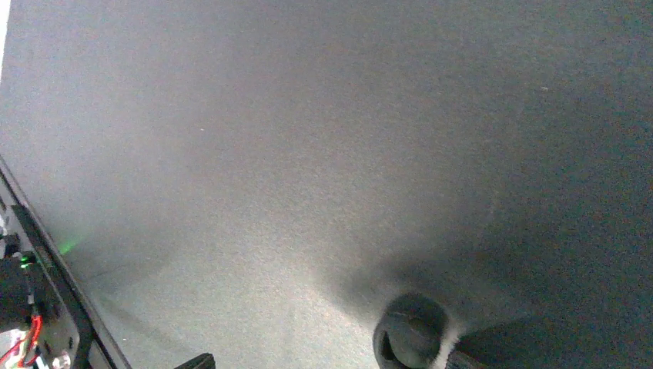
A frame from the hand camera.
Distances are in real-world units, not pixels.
The straight-line distance between the spot at pixel [105, 82] and the spot at pixel [478, 244] is 10.6 in.
The straight-line distance between the spot at pixel [568, 128] and the spot at pixel [56, 50] is 15.2 in.
The straight-line distance between the spot at pixel [575, 280] and the spot at pixel [548, 80] is 2.2 in.
Measured from the camera, the farther of the spot at pixel [56, 50] and the spot at pixel [478, 244] is the spot at pixel [56, 50].
